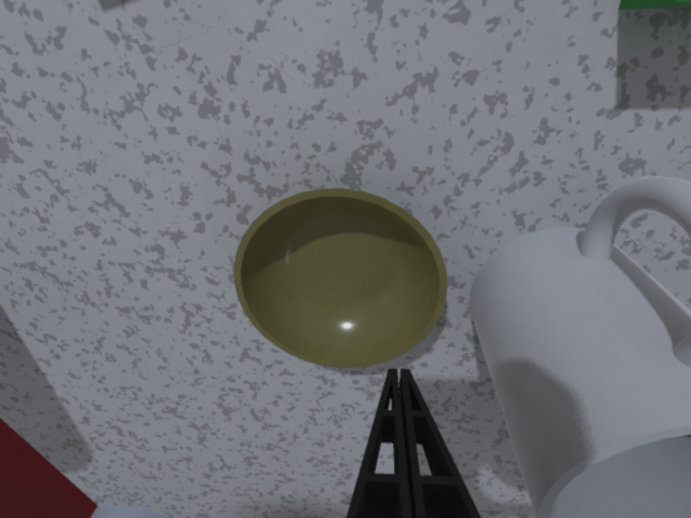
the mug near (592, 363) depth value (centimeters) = 10.4
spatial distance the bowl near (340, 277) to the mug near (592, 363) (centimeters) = 10.6
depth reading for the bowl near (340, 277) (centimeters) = 18.2
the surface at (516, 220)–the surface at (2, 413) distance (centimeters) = 35.2
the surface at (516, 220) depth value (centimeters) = 16.4
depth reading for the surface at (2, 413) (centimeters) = 26.7
